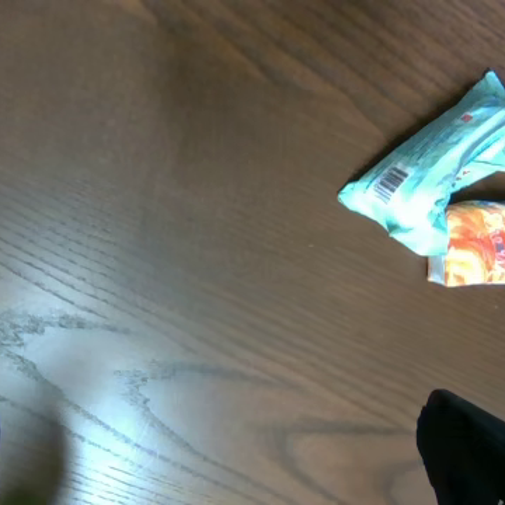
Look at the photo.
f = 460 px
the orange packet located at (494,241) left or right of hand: right
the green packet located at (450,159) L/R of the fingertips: right
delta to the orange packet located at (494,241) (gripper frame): 0.184 m to the right, 0.049 m down, 0.193 m forward
